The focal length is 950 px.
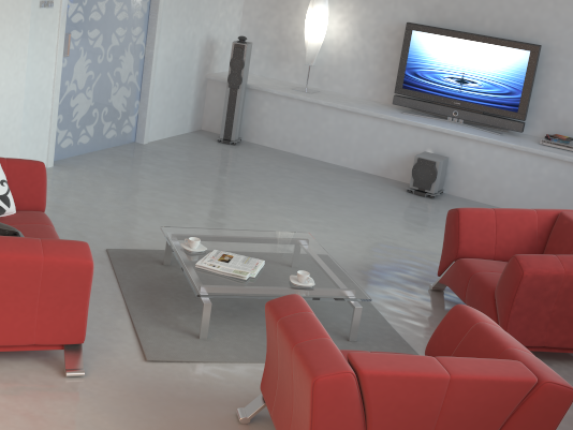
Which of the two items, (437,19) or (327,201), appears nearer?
(327,201)

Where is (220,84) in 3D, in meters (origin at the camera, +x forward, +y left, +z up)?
(10.62, 0.74, 1.47)

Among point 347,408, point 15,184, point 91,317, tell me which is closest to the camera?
point 347,408

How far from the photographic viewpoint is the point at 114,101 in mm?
9339

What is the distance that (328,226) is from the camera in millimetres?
8101

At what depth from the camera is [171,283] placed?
6.37 metres

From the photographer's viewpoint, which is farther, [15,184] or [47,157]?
[47,157]

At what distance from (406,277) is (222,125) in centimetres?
376

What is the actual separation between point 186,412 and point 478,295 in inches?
88.9

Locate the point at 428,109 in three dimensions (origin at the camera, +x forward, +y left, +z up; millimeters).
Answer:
(9982, -1463, 1093)

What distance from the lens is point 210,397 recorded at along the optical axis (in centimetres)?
503

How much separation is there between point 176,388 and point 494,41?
229 inches

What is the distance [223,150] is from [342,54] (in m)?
1.76

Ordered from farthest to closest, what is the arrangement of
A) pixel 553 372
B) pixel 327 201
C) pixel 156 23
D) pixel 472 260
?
pixel 156 23 → pixel 327 201 → pixel 472 260 → pixel 553 372

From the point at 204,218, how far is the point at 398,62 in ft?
11.5

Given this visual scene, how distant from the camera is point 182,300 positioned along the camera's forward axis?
20.1 feet

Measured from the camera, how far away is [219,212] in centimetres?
801

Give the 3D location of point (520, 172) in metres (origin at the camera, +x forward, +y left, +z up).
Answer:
(9.34, -2.22, 0.42)

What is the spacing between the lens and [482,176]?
9.52m

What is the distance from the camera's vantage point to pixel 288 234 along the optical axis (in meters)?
6.82

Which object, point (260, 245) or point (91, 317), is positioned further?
point (260, 245)

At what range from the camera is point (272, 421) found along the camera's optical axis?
4902 mm

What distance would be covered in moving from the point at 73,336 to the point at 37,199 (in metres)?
1.48
